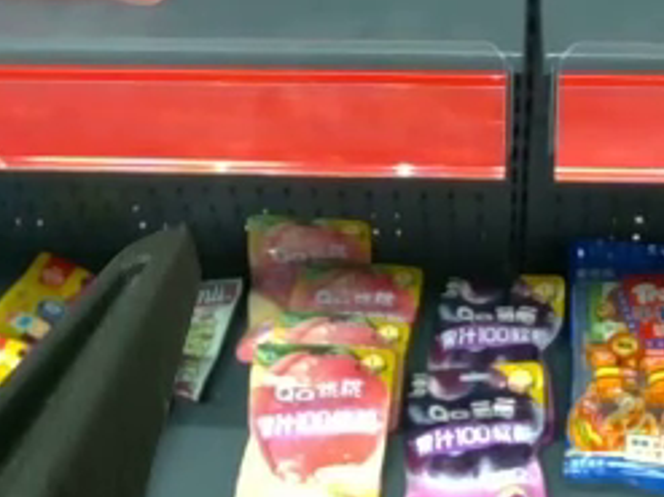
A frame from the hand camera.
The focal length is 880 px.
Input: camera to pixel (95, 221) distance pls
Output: 88.3 cm.
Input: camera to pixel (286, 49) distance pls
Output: 35.0 cm.
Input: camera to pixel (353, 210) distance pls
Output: 80.8 cm.
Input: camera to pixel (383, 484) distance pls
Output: 65.3 cm.
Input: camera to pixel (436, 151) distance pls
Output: 34.2 cm.
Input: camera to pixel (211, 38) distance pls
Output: 36.1 cm.
